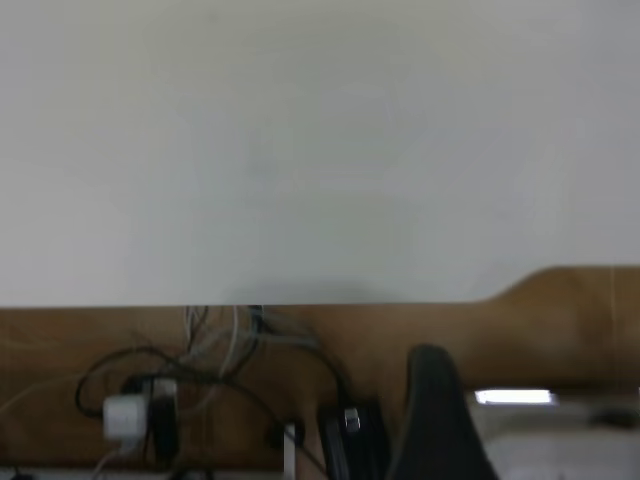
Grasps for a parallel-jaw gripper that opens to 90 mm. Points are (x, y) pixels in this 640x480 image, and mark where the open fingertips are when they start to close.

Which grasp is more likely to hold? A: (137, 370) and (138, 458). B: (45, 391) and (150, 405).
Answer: A

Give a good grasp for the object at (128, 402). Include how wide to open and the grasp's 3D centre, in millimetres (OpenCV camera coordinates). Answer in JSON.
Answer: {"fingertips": [[99, 419], [191, 410]], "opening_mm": 75, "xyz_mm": [-142, 132, 483]}

